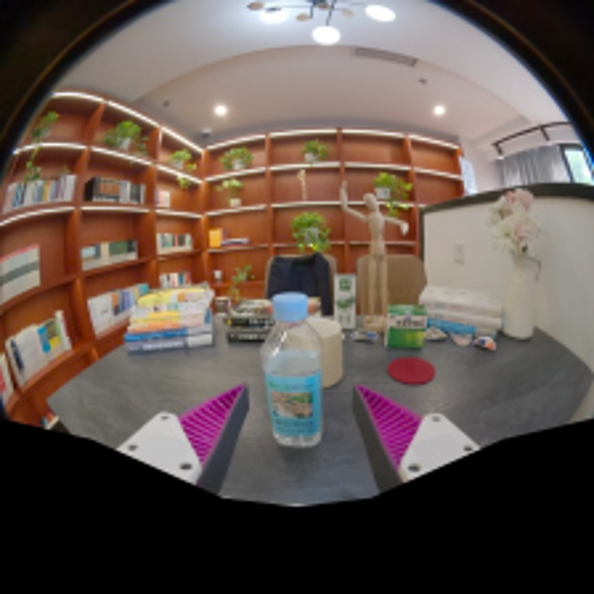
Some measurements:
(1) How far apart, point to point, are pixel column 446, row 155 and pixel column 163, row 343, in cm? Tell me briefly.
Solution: The distance separating pixel column 446, row 155 and pixel column 163, row 343 is roughly 332.8 cm.
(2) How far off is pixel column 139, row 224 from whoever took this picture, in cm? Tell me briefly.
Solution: The z-distance from the camera to pixel column 139, row 224 is 166.0 cm.
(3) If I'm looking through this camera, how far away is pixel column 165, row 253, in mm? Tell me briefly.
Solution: Pixel column 165, row 253 sits 2036 mm from the camera.
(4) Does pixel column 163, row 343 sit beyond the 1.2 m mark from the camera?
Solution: No.
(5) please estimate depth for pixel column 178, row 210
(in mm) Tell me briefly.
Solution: Pixel column 178, row 210 is at a depth of 2071 mm.
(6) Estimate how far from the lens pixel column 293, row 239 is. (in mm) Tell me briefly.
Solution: The distance between the lens and pixel column 293, row 239 is 2567 mm.
